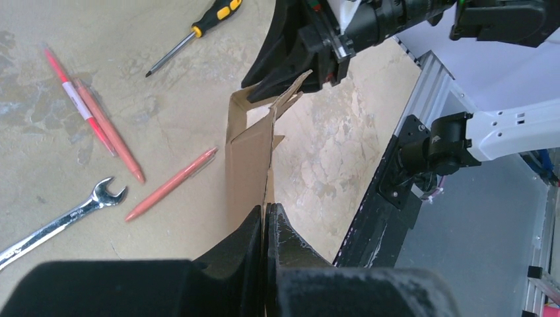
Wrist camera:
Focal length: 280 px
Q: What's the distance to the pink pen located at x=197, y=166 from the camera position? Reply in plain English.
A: The pink pen located at x=197, y=166 is at a depth of 38.3 cm.
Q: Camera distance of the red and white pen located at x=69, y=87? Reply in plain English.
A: The distance between the lens and the red and white pen located at x=69, y=87 is 32.9 cm.
